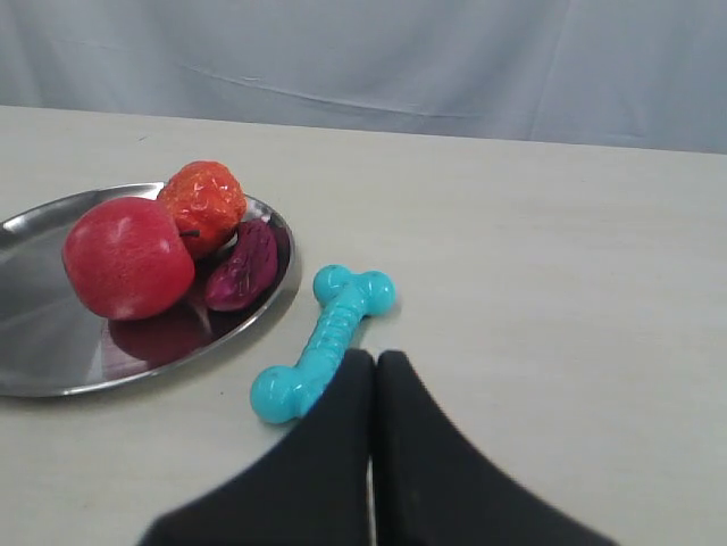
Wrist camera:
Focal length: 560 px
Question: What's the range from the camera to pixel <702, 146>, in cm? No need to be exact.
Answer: 93 cm

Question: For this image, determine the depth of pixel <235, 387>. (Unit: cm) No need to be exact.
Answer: 35 cm

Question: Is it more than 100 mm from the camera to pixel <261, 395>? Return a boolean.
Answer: true

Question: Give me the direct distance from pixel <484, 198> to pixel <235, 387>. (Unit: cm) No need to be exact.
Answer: 31 cm

